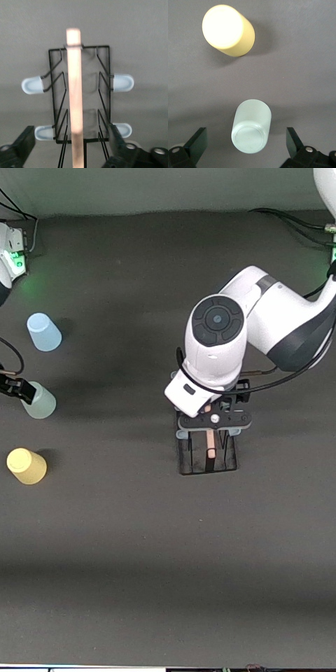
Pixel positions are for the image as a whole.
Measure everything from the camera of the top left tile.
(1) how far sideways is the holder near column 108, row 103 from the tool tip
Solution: Close to 0.075 m right.
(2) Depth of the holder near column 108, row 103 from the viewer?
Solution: It's about 0.331 m away.
